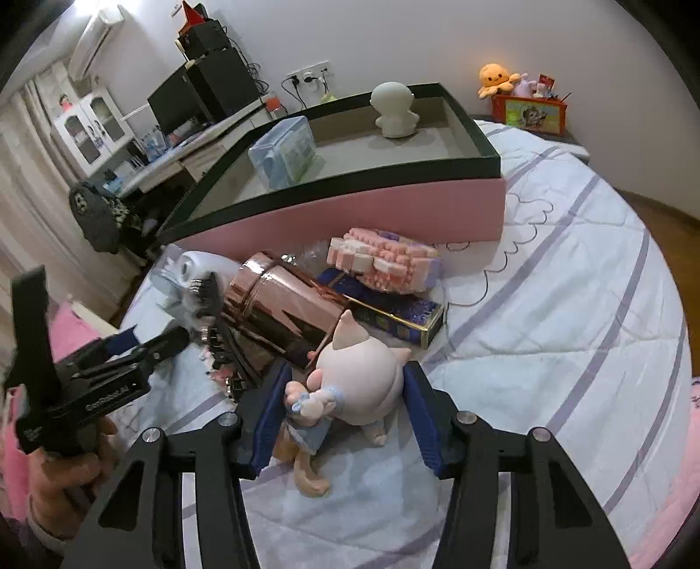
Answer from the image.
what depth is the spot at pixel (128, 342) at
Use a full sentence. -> The camera is separated from the spot at pixel (128, 342) by 191 mm.
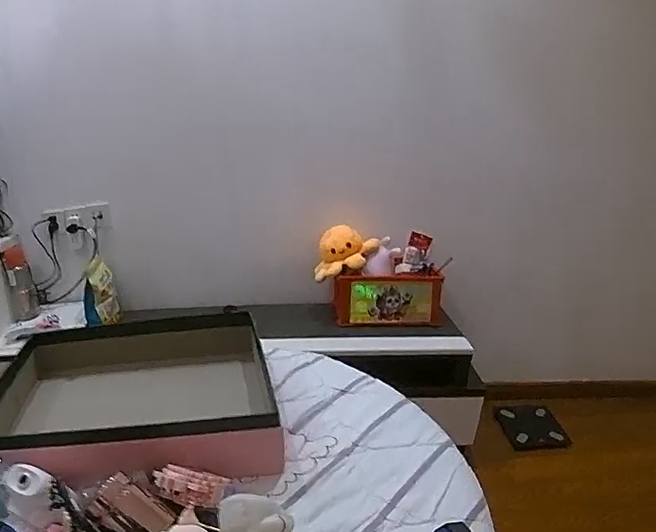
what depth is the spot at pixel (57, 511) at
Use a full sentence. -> The camera is separated from the spot at pixel (57, 511) by 268 mm.
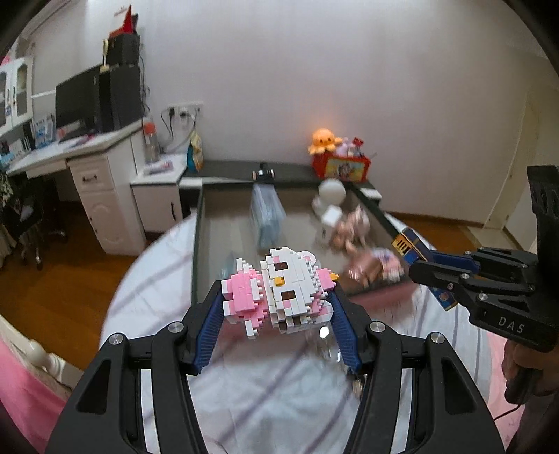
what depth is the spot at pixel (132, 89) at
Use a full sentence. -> The camera is separated from the spot at pixel (132, 89) by 815 mm.
